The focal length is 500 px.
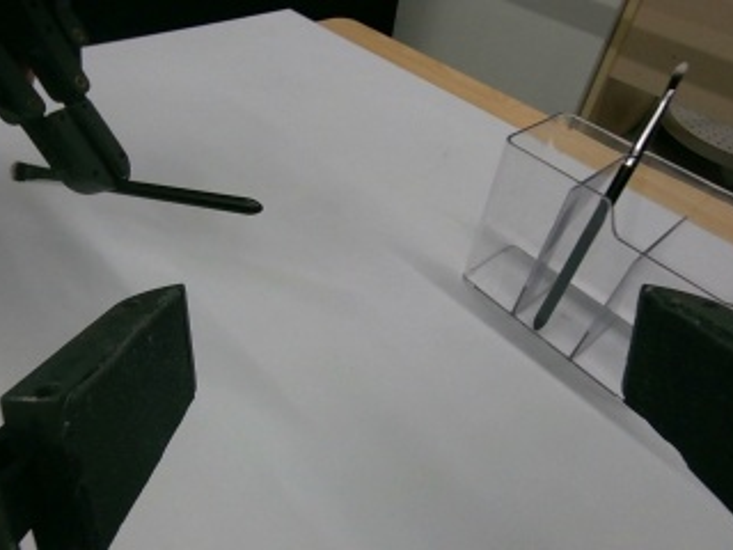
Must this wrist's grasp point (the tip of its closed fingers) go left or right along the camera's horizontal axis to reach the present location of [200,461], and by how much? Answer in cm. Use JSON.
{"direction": "left", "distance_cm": 8.2}

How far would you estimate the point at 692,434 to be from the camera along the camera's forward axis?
8.0 centimetres

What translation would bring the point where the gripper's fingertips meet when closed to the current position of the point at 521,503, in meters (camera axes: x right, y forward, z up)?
(0.061, 0.111, -0.096)

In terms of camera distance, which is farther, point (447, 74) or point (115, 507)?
point (447, 74)

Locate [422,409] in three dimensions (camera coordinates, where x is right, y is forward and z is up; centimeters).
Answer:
(2.8, 25.2, -6.8)

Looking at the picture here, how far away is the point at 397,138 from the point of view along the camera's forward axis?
0.440m

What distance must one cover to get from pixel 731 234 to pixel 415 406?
0.174 meters

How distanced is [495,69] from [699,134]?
734 millimetres

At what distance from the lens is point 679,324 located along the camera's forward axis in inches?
3.25

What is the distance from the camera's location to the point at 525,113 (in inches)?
21.49

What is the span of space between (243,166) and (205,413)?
21.4 cm

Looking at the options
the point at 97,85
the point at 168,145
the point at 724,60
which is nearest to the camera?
the point at 168,145

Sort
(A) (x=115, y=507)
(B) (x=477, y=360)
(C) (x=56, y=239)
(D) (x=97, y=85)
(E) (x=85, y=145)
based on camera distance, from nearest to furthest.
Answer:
(A) (x=115, y=507) < (E) (x=85, y=145) < (B) (x=477, y=360) < (C) (x=56, y=239) < (D) (x=97, y=85)

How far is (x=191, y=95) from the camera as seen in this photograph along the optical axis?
459mm

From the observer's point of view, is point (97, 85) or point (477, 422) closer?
point (477, 422)

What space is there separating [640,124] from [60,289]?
2.102 m

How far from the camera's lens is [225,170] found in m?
0.380

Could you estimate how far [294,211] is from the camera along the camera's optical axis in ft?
1.158

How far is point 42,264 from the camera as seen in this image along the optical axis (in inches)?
11.51

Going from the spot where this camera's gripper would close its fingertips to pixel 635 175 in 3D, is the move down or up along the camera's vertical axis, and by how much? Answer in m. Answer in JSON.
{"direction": "up", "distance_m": 0.059}

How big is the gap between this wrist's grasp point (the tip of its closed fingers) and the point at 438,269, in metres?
0.218

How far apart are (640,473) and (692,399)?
0.193 m

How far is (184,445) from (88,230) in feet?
0.559

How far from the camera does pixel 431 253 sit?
0.338 metres

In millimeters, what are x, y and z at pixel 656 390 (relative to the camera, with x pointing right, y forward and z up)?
(51, 88, -20)

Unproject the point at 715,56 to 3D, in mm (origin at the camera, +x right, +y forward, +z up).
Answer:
(836, 1187, 524)

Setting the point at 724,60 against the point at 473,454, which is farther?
the point at 724,60
